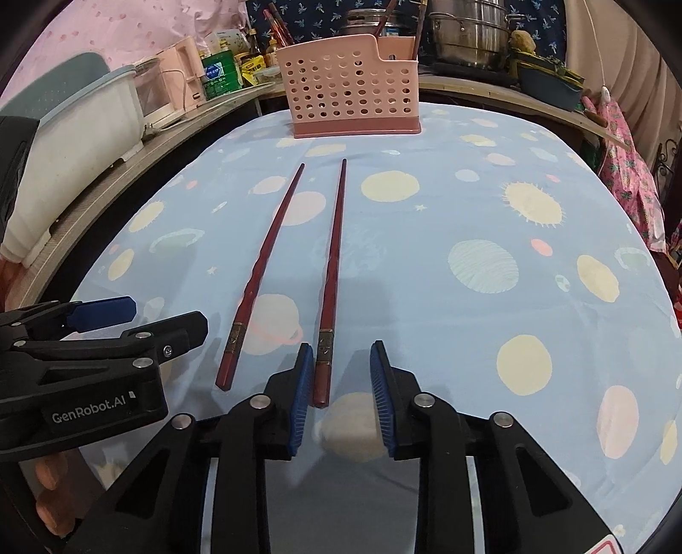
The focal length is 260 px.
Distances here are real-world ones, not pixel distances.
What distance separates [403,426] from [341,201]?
0.597ft

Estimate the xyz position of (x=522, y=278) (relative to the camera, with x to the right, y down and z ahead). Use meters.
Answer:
(0.116, -0.005, 0.142)

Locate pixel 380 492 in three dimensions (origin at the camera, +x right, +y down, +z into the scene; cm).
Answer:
(1.6, 8.8, 8.7)

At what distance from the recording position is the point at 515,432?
56 millimetres

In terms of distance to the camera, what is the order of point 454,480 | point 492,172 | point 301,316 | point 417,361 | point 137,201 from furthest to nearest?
1. point 137,201
2. point 492,172
3. point 301,316
4. point 417,361
5. point 454,480

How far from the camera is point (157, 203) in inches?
11.60

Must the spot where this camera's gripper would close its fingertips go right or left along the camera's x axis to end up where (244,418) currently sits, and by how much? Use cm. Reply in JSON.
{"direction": "left", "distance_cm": 3.0}

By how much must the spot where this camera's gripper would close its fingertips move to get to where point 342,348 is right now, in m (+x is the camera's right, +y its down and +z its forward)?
(-0.001, -0.004, 0.004)

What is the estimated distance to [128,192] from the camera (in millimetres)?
295

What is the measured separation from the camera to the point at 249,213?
22.6cm

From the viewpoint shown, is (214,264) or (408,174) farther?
(408,174)

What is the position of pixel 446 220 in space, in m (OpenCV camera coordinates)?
(0.077, -0.049, 0.183)

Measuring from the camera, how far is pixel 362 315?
0.144 metres

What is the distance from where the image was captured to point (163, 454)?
1.93 inches

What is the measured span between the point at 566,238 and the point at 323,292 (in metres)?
0.200

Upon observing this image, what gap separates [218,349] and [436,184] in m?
0.216

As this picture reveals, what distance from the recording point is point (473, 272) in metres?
0.151

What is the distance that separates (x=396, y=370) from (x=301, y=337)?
6.4 centimetres

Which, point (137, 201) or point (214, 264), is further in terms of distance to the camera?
point (137, 201)

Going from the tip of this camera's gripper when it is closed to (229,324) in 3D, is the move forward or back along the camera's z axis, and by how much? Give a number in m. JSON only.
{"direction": "forward", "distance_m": 0.023}

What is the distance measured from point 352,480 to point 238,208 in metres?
0.239

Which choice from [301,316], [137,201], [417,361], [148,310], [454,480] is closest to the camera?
[454,480]

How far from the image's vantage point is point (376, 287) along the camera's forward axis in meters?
0.155

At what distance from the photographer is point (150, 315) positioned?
16.8 centimetres

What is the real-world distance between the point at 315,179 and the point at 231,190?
0.329 feet

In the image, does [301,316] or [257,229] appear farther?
[257,229]

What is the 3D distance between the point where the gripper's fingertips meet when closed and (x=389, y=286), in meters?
0.051
